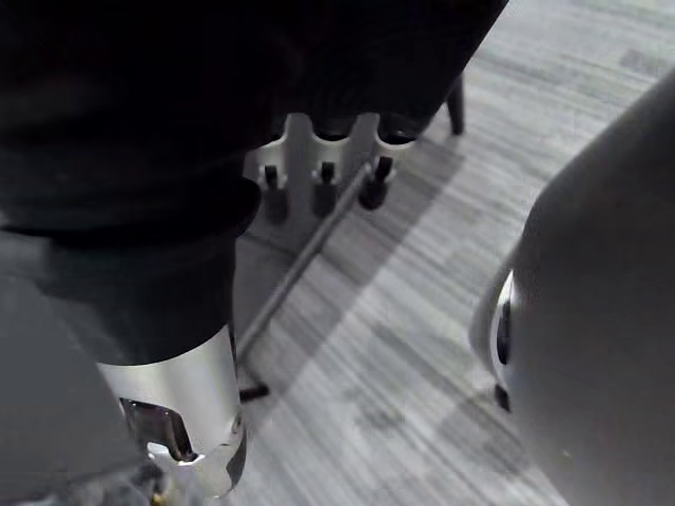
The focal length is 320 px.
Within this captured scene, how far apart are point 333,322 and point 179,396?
2.023 feet

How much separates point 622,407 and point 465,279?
454mm

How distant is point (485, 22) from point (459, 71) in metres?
0.011

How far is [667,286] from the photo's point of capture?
105 millimetres

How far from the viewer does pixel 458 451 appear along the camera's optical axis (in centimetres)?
52.6

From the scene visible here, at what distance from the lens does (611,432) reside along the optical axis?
134 mm

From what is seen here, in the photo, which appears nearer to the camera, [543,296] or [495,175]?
[543,296]

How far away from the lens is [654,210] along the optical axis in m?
0.108

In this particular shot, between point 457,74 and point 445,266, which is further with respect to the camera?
point 445,266

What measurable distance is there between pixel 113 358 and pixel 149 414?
0.016 metres

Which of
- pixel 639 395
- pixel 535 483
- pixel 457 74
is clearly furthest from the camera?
pixel 535 483

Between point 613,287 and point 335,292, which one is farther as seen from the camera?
point 335,292

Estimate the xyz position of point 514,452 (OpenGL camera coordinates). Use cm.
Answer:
(28.6, -29.0, -49.1)

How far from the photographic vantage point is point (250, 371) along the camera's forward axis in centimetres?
75.9

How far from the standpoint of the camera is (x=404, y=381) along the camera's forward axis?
0.587 m

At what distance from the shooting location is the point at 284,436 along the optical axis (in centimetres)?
68.6

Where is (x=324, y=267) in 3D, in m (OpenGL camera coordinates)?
(-0.011, -0.003, -0.713)

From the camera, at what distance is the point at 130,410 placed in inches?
2.83

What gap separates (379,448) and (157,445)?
0.607 metres

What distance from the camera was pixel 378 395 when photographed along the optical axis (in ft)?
1.987

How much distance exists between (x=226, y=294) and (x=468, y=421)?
579 mm

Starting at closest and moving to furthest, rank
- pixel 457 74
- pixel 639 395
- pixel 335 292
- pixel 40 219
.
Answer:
pixel 40 219 < pixel 457 74 < pixel 639 395 < pixel 335 292

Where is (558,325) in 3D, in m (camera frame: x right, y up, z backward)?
(0.106, -0.028, -0.147)
